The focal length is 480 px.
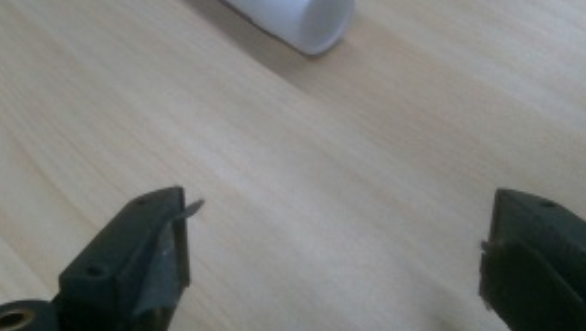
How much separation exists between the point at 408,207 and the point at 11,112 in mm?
140

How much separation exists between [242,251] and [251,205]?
15 millimetres

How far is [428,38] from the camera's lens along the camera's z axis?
6.95 inches

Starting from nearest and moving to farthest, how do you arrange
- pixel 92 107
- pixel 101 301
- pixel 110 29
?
pixel 101 301 < pixel 92 107 < pixel 110 29

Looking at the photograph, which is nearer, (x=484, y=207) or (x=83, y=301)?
(x=83, y=301)

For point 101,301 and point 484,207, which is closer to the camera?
point 101,301

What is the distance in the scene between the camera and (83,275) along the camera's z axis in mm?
64

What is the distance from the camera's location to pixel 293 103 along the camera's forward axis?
16.3 cm

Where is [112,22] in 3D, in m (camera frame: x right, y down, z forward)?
(-0.071, -0.056, 0.189)

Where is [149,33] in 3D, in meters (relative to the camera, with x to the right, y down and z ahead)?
(-0.055, -0.051, 0.185)

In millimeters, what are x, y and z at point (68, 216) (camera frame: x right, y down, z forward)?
(-69, 16, 144)

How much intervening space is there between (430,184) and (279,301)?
5.8 cm

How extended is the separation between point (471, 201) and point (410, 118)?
0.03 metres

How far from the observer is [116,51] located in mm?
180

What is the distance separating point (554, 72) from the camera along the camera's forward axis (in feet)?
0.54

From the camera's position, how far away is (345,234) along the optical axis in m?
0.14

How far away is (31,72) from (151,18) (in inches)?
1.93

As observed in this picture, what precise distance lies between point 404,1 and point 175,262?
145 mm

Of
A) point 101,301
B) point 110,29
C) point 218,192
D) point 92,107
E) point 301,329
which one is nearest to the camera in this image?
point 101,301

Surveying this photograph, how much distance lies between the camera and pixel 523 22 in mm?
179

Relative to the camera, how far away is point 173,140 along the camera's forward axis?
15.7 cm

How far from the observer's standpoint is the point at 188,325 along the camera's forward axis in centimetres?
12.5

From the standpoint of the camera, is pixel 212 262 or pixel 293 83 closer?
pixel 212 262
